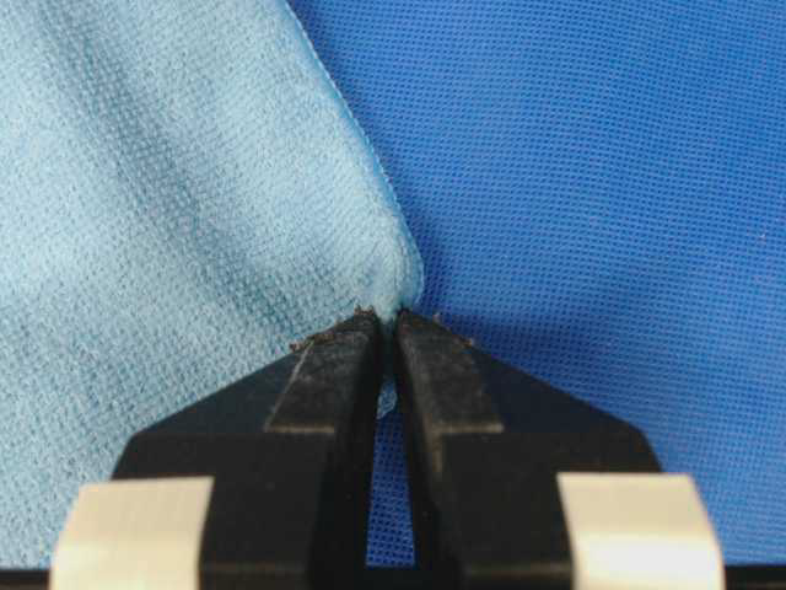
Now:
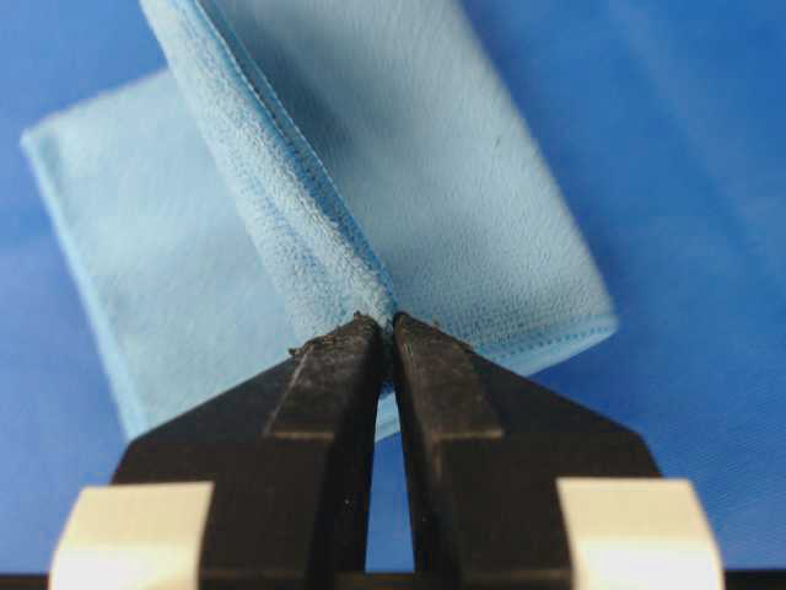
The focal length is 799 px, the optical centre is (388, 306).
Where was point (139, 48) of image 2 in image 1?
out of view
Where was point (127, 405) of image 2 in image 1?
out of view
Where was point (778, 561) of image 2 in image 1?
out of view
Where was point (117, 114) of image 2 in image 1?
out of view
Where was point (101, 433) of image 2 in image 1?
out of view
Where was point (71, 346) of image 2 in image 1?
out of view
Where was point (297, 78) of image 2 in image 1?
out of view
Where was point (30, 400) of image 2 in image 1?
out of view
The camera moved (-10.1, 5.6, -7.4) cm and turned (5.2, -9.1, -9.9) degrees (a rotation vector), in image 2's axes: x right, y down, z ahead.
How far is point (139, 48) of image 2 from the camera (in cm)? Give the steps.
Match in image 1: out of view, so can't triangulate
Depth by eye ≈ 27.8 cm
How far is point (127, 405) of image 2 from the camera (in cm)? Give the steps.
Match in image 1: out of view, so can't triangulate
Depth by eye ≈ 24.4 cm
